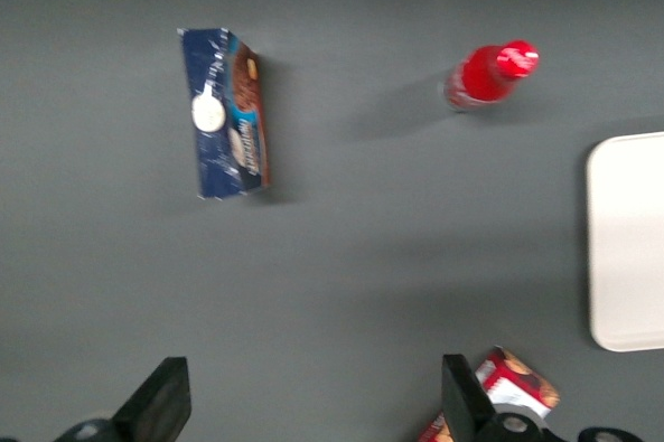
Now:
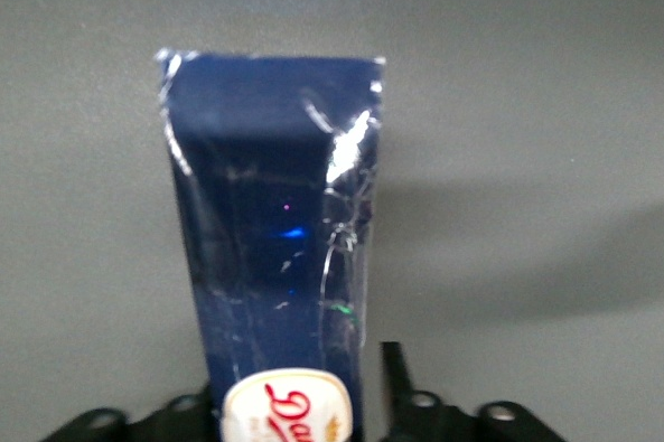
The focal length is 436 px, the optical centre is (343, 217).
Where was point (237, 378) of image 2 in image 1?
moved
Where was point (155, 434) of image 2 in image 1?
on the gripper
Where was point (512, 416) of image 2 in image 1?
on the gripper
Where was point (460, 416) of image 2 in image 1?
on the gripper
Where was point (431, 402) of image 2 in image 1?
on the gripper
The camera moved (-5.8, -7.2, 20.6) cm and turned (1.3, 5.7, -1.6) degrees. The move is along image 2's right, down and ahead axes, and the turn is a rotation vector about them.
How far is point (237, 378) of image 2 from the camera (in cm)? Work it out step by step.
Match in image 1: it moved, so can't triangulate
Depth by eye ≈ 9.1 cm
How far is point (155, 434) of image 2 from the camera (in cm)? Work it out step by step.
Match in image 1: it moves with the camera, so can't triangulate
Depth by eye ≈ 10.5 cm
